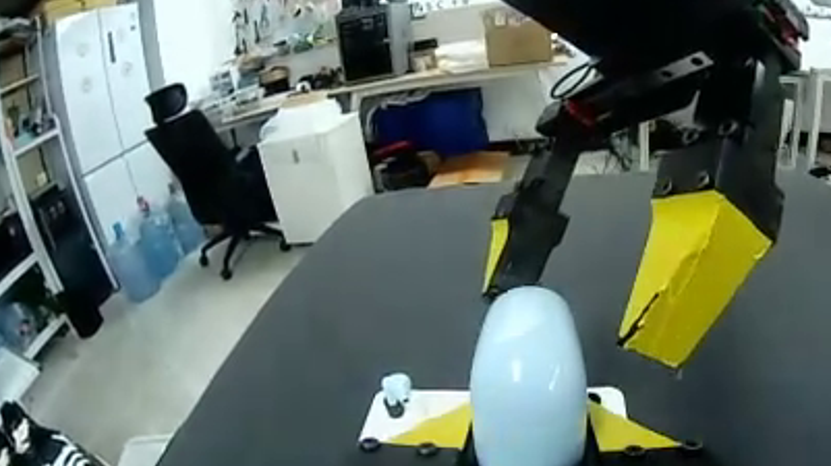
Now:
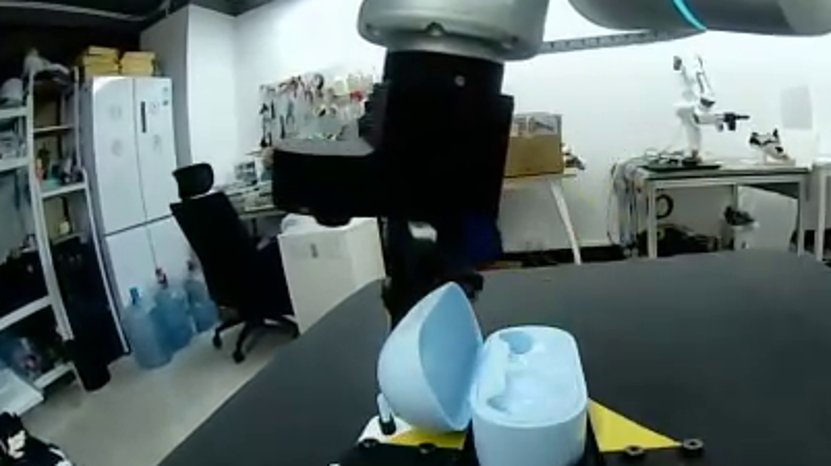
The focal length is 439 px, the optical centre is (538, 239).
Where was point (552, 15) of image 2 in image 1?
out of view
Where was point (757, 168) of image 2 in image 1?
hidden
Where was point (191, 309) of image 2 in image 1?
[176, 232]
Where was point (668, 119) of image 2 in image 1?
hidden
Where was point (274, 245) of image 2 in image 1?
[254, 154]
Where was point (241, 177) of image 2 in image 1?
[217, 88]
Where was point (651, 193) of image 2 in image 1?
hidden
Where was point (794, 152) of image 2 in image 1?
hidden
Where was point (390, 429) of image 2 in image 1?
[397, 411]
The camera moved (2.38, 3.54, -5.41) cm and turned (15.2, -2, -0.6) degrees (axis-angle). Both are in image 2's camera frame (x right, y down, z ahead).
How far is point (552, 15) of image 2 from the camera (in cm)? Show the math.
In image 1: out of view, so can't triangulate
Depth: about 281.9 cm
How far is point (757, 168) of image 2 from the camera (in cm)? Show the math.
In image 1: hidden, so can't triangulate
Depth: about 209.8 cm
